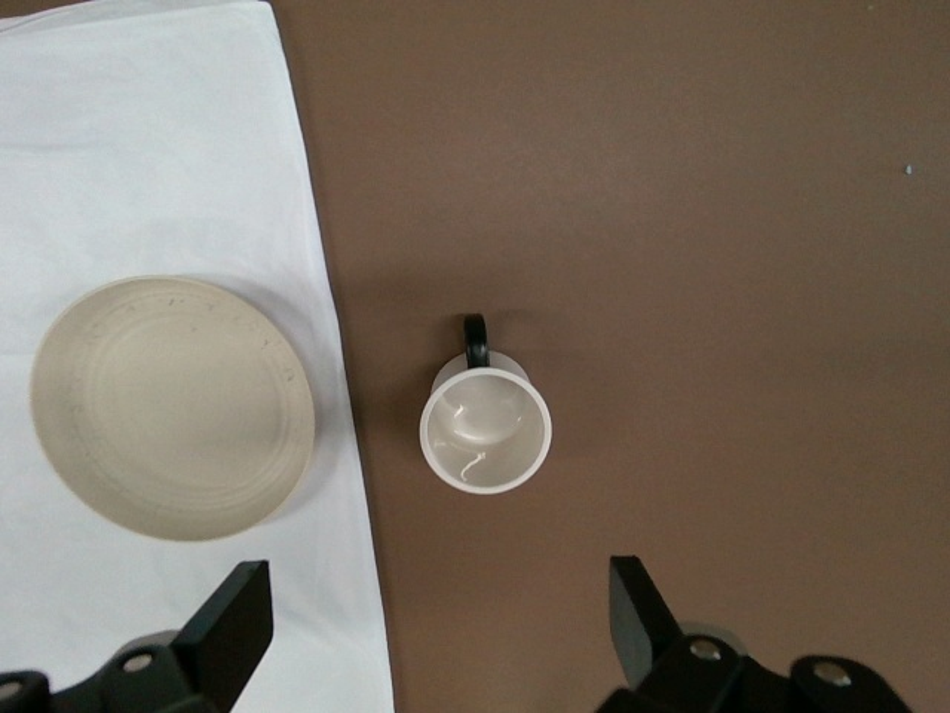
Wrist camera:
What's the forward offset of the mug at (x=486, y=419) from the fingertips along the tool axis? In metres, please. Approx. 0.321 m
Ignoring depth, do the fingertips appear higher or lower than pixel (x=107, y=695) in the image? Higher
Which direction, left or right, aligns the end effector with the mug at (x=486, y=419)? Right
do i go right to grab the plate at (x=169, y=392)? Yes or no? No
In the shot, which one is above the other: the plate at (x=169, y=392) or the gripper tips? The plate at (x=169, y=392)
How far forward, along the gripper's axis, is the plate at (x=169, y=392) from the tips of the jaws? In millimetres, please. Approx. 319 mm
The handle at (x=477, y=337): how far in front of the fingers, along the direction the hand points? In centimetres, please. Approx. 27.6 cm
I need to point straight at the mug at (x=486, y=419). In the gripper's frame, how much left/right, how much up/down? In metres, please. Right by 0.020 m, then down by 0.029 m
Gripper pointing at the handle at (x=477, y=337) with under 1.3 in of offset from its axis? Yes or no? No
